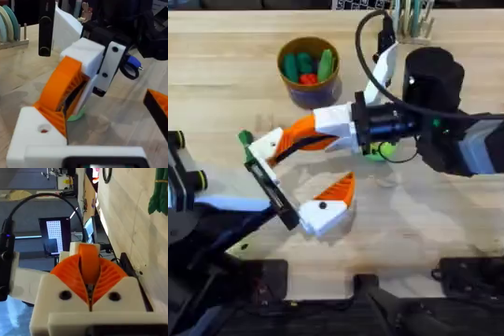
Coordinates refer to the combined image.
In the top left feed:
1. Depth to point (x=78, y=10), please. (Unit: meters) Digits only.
0.948
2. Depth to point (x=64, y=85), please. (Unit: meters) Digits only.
0.144
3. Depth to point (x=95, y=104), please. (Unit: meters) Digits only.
0.441
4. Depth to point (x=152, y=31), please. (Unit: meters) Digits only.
0.274
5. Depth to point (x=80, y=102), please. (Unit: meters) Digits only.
0.220
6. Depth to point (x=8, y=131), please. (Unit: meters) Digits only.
0.309
